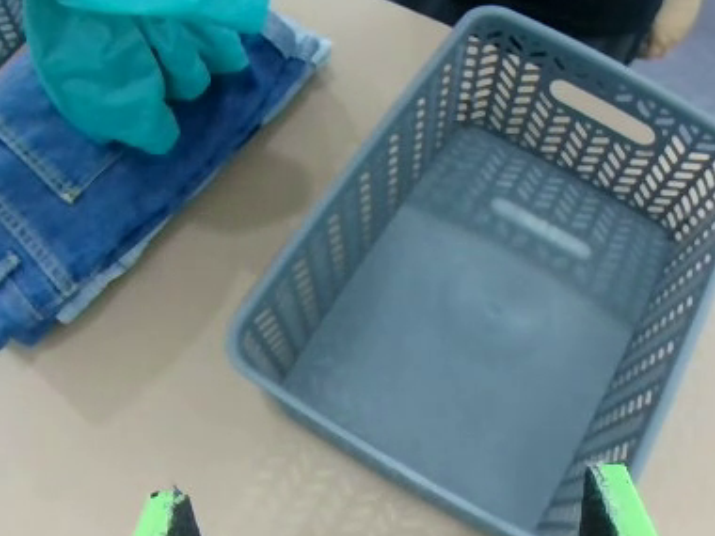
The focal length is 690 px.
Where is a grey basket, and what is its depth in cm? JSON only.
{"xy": [482, 315], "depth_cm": 49.2}
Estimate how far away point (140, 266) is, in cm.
48.8
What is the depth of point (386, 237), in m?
0.51
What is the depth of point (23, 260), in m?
0.41
